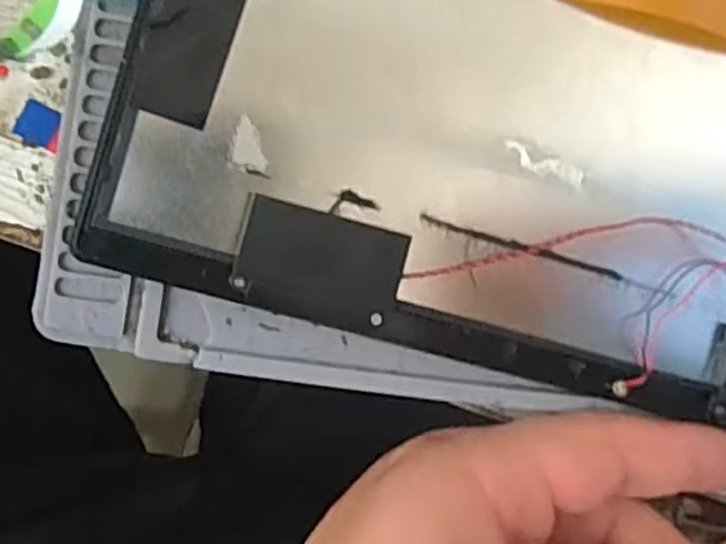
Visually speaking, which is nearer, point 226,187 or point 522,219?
point 226,187

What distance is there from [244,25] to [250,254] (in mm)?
56

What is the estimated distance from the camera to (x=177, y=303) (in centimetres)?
18.5

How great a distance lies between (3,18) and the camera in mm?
169

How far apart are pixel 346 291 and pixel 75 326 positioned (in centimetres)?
6.8

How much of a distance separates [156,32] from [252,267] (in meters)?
0.061

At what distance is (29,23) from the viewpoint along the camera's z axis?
0.554ft

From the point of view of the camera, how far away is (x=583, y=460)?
0.646 ft

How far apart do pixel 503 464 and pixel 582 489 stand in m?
0.021

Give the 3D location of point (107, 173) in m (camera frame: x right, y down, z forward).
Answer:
(-0.061, -0.023, 0.166)

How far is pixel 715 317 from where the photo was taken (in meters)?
0.211

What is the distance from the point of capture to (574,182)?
0.198 metres

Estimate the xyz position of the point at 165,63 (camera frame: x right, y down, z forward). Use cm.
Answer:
(-4.8, -5.0, 16.6)

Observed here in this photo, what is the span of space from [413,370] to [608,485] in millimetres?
51

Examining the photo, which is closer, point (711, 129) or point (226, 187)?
point (226, 187)

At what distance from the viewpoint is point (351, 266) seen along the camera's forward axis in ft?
0.602

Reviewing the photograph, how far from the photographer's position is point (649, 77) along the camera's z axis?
0.659 feet

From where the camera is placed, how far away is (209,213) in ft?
0.568

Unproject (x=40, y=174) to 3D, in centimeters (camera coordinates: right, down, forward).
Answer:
(-8.2, -2.4, 17.4)
